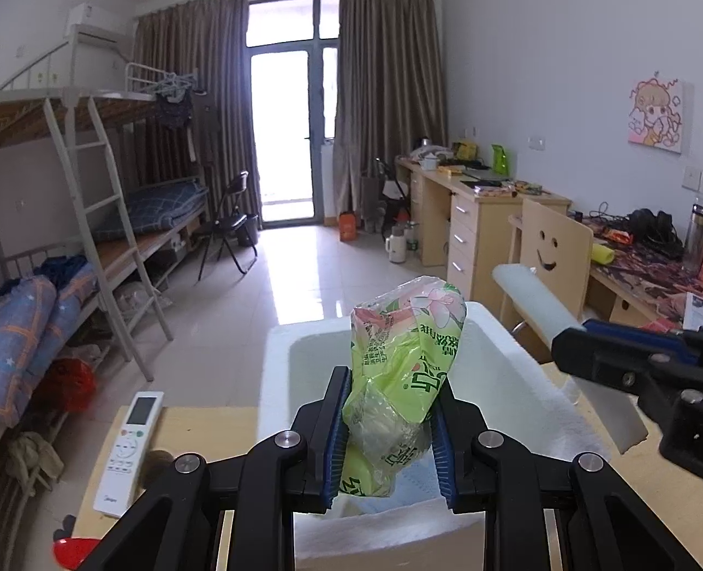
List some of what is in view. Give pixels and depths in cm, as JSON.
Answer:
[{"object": "white foam box", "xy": [516, 389], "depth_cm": 19.0}, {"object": "white remote control", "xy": [129, 455], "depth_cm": 28.4}, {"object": "green tissue pack", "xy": [407, 367], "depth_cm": 9.5}]

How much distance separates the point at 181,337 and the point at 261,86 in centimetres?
265.6

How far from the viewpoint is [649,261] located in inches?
27.81

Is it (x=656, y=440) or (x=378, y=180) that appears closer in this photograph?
(x=656, y=440)

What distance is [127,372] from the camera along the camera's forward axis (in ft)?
4.927

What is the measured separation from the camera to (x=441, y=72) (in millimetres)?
2878

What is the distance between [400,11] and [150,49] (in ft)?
8.832

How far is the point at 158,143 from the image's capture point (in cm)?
295.9

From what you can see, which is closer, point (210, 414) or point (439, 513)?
point (439, 513)

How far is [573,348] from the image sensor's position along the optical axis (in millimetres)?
107

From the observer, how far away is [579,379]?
11.0 cm

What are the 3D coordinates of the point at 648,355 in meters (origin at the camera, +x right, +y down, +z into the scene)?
(0.098, 0.024, 0.078)

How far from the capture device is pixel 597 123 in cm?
112.1

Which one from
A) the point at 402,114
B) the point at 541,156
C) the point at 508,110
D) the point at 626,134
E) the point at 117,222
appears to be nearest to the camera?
the point at 626,134

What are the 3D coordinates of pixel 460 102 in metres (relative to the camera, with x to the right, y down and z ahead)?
(0.978, -1.717, 2.685)

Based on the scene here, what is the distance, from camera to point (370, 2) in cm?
250.3

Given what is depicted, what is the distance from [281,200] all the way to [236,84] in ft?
4.545

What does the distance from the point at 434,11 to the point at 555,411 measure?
3.873 metres
